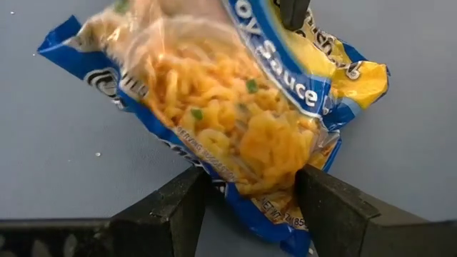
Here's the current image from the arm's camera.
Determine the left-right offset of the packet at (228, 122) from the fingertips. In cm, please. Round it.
Around 1 centimeter left.
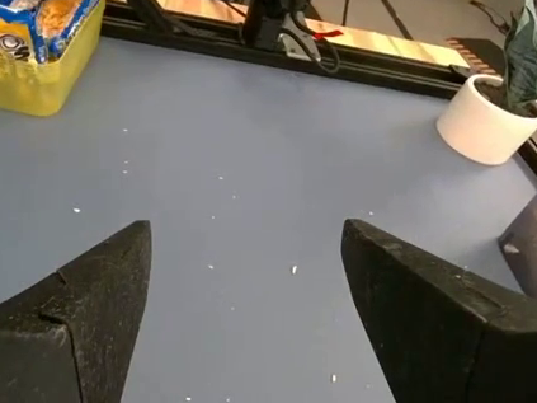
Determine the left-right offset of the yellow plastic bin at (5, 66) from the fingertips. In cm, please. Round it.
Around 19 centimeters left.
